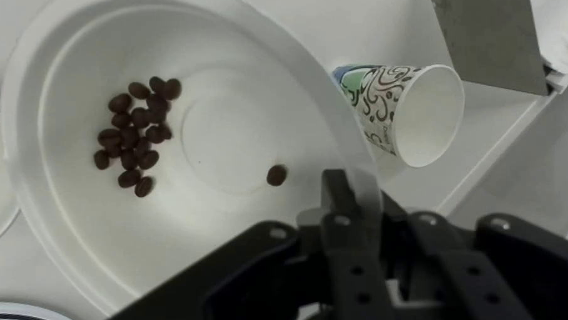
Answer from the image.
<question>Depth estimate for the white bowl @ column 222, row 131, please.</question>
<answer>around 210 millimetres</answer>
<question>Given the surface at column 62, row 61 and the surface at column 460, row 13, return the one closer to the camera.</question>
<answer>the surface at column 62, row 61</answer>
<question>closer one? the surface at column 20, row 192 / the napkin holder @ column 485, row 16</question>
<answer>the surface at column 20, row 192</answer>
